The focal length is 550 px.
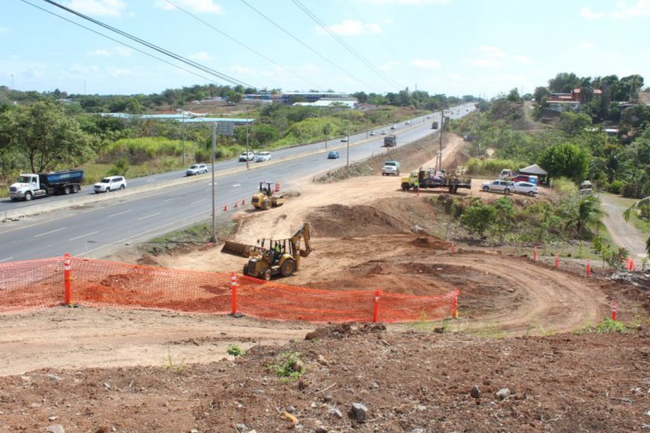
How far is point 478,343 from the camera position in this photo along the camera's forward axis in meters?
13.0

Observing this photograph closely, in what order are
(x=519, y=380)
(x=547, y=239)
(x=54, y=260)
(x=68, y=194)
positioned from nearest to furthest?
(x=519, y=380) → (x=54, y=260) → (x=547, y=239) → (x=68, y=194)

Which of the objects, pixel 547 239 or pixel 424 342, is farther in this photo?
pixel 547 239

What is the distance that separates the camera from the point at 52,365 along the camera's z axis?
11.0 metres

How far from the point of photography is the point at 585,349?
39.6ft

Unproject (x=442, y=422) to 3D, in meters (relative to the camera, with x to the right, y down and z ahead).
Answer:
(1.65, 2.90, 7.67)

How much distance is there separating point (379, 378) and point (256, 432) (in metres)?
2.79

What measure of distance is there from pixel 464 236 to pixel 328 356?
31481 millimetres

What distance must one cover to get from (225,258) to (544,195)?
1416 inches

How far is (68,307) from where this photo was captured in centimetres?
1542

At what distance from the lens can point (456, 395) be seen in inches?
340

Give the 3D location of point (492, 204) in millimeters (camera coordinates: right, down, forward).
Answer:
(12607, -899, 41150)

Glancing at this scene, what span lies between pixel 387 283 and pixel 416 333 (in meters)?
8.67

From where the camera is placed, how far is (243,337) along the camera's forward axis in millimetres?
14476

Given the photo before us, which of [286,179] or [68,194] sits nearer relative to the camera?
[68,194]

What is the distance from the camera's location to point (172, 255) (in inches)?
1202

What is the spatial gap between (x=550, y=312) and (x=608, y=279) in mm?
6670

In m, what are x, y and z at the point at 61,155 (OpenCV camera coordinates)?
(-26.22, -6.13, 54.17)

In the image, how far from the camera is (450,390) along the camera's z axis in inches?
347

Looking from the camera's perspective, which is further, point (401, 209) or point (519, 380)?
point (401, 209)

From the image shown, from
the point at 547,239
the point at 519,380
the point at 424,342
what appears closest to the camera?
the point at 519,380

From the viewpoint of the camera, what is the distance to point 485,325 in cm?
1836

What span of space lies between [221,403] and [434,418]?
313cm
